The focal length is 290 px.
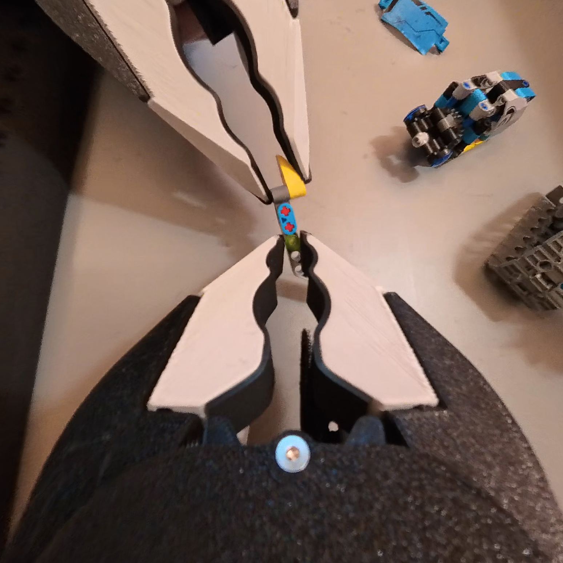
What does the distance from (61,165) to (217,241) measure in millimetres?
96

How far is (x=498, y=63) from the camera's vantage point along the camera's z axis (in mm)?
249

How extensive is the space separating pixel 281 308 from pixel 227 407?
11.1 centimetres

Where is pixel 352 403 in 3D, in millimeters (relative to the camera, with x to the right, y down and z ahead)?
(16, 28, 67)

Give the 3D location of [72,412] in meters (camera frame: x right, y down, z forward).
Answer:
(-0.102, 0.064, 0.153)

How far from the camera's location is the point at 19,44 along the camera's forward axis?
0.566ft

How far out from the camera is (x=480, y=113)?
170mm

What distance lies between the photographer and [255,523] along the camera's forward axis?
4.6 centimetres

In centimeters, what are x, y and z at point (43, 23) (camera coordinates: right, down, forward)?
(-14.6, -15.9, 18.0)

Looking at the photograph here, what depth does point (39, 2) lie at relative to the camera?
0.319 feet

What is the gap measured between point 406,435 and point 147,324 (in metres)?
0.15

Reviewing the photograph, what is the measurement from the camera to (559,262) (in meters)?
0.15

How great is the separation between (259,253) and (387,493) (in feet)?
0.28

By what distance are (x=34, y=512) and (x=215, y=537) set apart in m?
0.03

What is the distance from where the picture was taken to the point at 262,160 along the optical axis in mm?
198

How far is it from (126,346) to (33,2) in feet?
0.73

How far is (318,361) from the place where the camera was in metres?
0.07

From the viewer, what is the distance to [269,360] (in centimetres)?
7.5
